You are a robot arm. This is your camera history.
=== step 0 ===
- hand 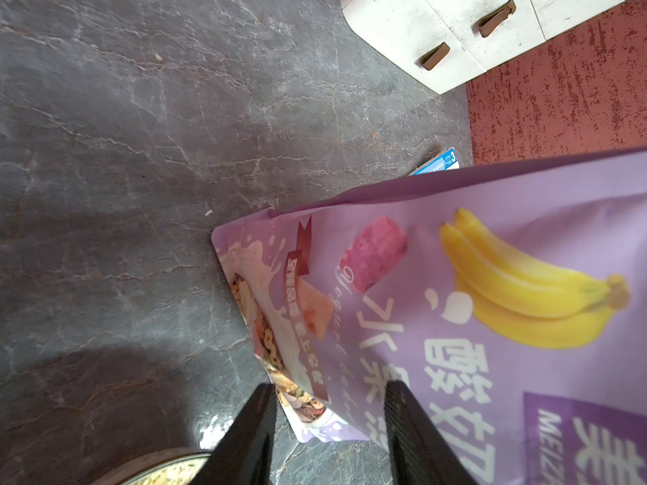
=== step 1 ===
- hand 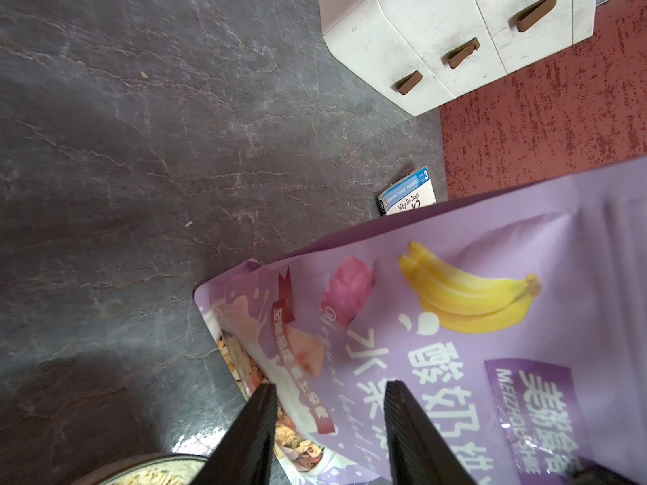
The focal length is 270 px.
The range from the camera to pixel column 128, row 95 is 18 centimeters.
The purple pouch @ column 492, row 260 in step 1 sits 8 centimeters from the camera.
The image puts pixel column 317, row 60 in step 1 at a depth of 32 centimeters.
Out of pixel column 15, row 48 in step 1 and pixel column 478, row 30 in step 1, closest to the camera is pixel column 15, row 48 in step 1.
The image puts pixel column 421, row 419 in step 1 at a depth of 7 centimeters.
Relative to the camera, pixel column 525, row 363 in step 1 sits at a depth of 8 centimeters.
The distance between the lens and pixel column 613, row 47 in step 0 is 47 centimeters.
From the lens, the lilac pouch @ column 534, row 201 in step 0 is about 6 centimeters away.
